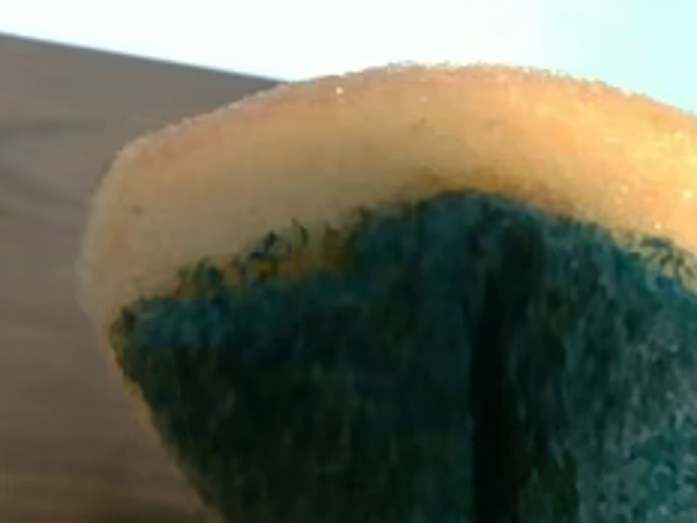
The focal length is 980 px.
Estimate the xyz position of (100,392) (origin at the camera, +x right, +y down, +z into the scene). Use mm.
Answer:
(-103, 55, 433)

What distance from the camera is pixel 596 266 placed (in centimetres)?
5.8

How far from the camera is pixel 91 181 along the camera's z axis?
0.512 m

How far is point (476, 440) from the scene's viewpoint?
0.061 meters

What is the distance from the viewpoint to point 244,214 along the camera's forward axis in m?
0.066

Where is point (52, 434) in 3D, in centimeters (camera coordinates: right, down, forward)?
(-11.8, 6.9, 41.5)

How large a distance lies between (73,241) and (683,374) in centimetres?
45.1

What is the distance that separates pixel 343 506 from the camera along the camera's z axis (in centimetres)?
6.4

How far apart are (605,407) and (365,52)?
1.807 ft

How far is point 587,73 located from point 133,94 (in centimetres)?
28.1

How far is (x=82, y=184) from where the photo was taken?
51.0 cm

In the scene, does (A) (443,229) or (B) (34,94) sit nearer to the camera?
(A) (443,229)

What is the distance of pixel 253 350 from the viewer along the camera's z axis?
0.207ft

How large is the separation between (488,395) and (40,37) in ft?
1.832

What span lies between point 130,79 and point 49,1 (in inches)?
2.33

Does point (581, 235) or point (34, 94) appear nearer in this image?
point (581, 235)

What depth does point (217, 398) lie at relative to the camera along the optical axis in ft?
0.212

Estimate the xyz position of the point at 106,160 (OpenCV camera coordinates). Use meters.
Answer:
(-0.124, -0.053, 0.525)

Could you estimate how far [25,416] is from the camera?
0.418 m
